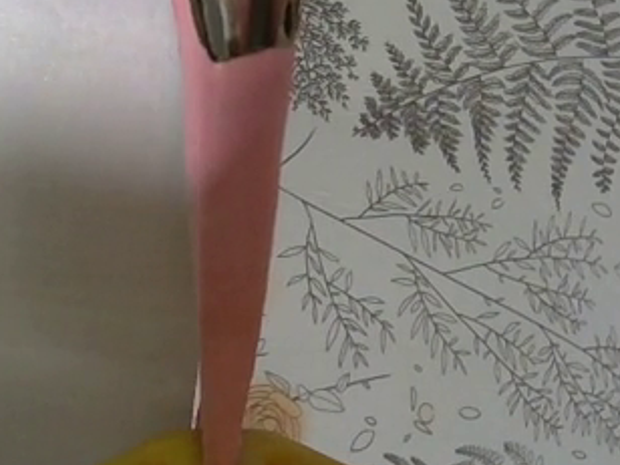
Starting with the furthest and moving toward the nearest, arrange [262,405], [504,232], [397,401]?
1. [504,232]
2. [397,401]
3. [262,405]

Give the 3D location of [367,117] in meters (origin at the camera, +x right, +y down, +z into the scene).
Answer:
(0.018, -0.036, 0.250)

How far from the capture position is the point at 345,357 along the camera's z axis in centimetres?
24.1

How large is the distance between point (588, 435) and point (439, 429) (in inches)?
2.42

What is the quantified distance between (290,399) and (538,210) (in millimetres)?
112

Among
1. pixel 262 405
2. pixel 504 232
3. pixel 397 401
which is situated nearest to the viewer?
pixel 262 405

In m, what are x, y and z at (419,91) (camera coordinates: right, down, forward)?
(0.035, -0.046, 0.260)

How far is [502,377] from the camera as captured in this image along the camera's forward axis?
0.881 feet

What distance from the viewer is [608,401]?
0.290 m

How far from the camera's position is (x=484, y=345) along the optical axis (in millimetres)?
266

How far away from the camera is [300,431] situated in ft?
0.763

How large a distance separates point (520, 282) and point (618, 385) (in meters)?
0.055

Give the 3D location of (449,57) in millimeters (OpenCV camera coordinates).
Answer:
(46, -59, 267)

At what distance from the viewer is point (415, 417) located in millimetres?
252

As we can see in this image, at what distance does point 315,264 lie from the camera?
238 mm

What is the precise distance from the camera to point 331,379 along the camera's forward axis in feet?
0.782

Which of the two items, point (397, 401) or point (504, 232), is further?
point (504, 232)

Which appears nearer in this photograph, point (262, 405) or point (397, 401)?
point (262, 405)

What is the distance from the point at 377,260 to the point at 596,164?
10.0 cm

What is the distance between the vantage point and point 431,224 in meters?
0.259

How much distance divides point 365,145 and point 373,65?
0.087ft

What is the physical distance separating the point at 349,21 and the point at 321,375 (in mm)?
110
